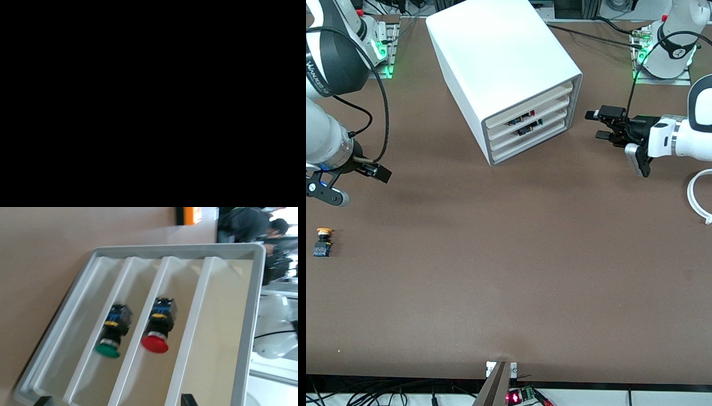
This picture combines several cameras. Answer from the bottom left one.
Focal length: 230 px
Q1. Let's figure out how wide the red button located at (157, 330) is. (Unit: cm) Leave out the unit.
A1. 3.5

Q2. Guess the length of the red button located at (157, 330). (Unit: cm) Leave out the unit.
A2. 8.1

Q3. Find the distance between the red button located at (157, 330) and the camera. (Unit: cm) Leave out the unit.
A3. 31.6

